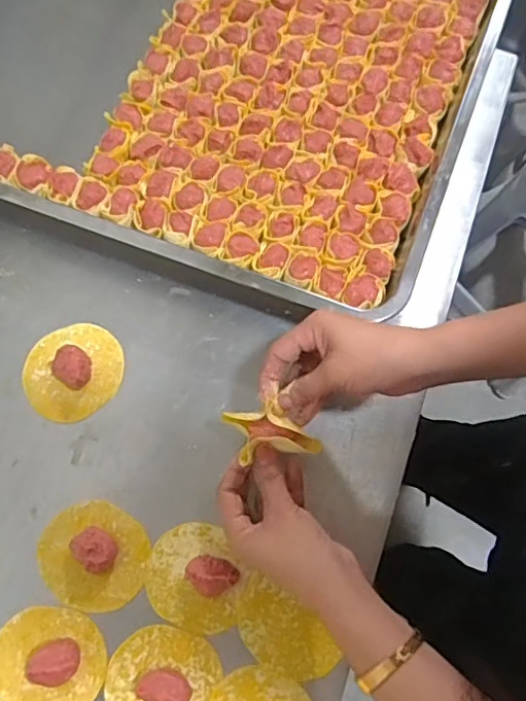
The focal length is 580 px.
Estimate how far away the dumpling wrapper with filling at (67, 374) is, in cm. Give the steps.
Edges: (21, 374), (123, 373)
Actual size ≈ 8.6 cm
Apparent size = √((123 - 21)² + (374 - 373)²) = 102 px
Distance = focal length · actual size / apparent size = 580 · 8.6 / 102 = 48.9 cm
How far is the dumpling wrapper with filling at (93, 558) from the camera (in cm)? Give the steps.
Edges: (36, 558), (150, 558)
Actual size ≈ 8.8 cm
Apparent size = 150 - 36 = 114 px
Distance = focal length · actual size / apparent size = 580 · 8.8 / 114 = 44.8 cm
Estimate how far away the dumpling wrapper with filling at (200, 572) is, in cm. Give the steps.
Edges: (193, 522), (194, 635)
Actual size ≈ 8.6 cm
Apparent size = √((194 - 193)² + (635 - 522)²) = 113 px
Distance = focal length · actual size / apparent size = 580 · 8.6 / 113 = 44.1 cm
